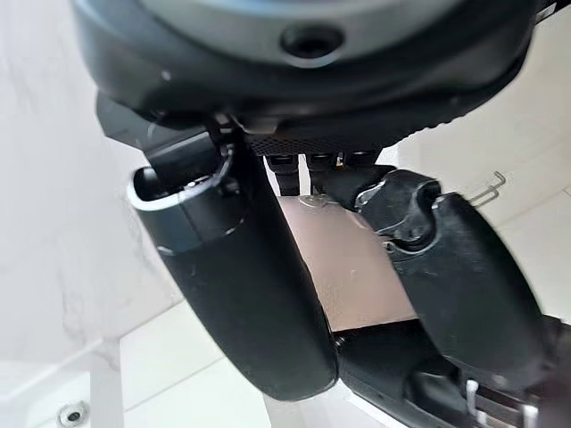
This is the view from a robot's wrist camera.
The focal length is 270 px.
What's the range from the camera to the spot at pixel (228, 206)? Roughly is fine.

7 cm

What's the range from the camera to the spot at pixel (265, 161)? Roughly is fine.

10 cm

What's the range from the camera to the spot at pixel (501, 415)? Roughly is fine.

10 cm

